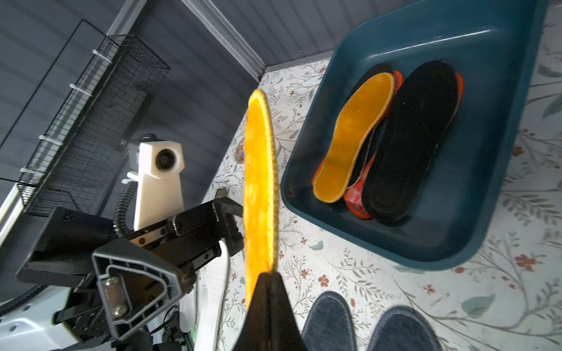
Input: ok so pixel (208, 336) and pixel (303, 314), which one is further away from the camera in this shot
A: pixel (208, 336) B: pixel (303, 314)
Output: A: pixel (208, 336)
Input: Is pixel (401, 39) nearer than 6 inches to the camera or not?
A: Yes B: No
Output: B: No
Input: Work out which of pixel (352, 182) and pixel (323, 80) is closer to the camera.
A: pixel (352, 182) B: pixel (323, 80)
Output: A: pixel (352, 182)
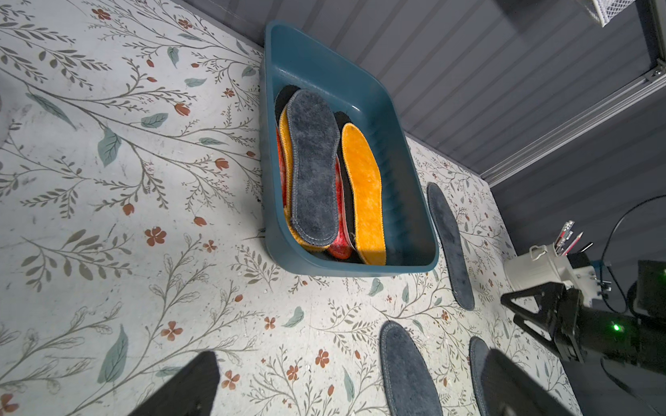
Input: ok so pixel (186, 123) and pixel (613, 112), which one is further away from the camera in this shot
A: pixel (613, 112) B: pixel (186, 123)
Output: A: pixel (613, 112)
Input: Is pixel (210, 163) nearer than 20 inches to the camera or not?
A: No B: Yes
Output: B: Yes
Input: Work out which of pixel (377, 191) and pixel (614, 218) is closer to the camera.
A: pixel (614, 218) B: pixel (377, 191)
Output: B: pixel (377, 191)
